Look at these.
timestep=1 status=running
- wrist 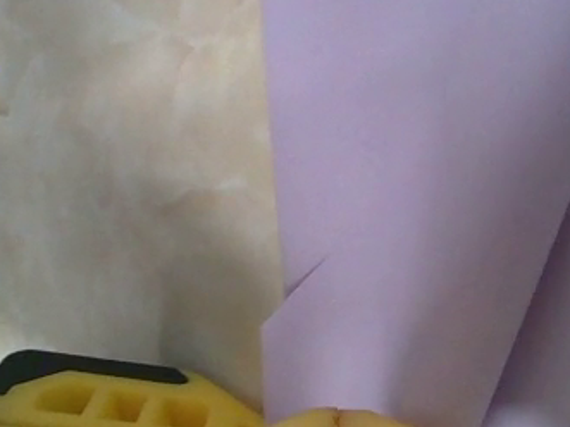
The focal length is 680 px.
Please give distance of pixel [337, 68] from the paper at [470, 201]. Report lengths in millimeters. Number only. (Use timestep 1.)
33
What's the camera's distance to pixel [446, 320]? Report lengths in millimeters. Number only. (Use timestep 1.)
104
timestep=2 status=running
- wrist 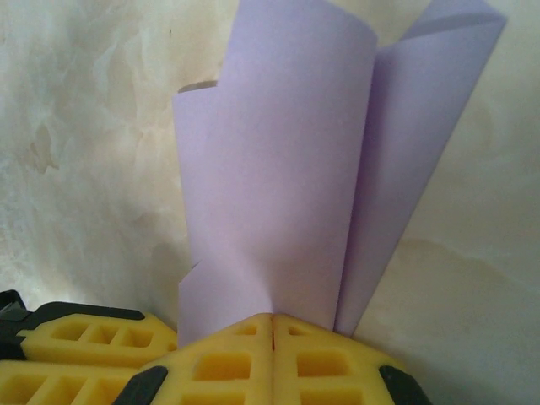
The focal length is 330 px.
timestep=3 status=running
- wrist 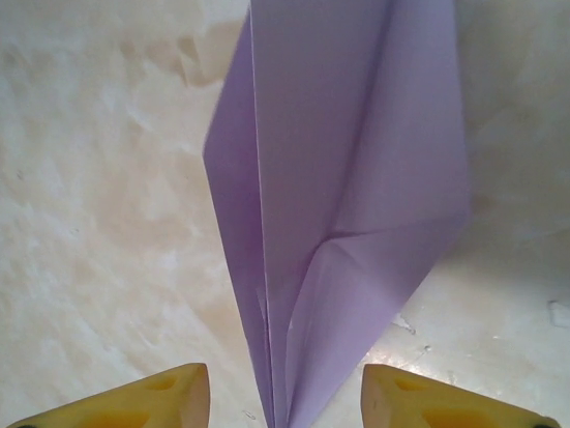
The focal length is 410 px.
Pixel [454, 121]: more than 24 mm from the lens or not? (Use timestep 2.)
yes
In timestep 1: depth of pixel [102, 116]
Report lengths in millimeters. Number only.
169
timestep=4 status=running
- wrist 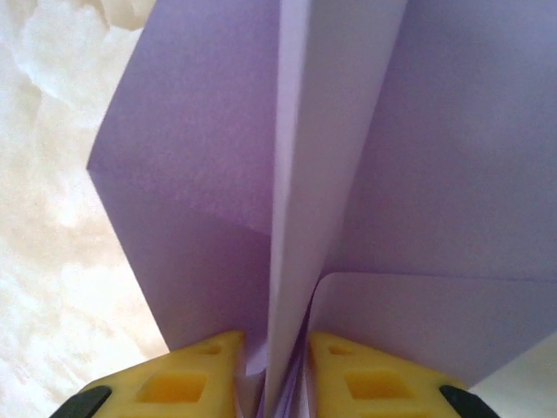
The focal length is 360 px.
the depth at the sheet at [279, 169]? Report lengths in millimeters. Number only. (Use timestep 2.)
79
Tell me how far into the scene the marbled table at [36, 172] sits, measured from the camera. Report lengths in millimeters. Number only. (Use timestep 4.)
122
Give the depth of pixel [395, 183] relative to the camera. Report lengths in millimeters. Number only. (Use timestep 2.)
64
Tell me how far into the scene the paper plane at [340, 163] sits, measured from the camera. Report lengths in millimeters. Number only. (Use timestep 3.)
142
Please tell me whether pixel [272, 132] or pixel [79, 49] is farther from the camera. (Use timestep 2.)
pixel [79, 49]
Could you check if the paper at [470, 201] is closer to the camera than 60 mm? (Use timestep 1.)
no
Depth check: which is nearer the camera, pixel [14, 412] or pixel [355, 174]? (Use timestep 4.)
pixel [355, 174]
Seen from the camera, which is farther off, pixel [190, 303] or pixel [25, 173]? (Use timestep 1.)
pixel [25, 173]
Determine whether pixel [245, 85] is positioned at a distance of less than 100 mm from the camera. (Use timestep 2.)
yes
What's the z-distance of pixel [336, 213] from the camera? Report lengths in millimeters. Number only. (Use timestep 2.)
72
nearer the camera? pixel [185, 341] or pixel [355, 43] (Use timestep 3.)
pixel [355, 43]
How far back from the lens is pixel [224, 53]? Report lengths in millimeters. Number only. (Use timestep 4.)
78
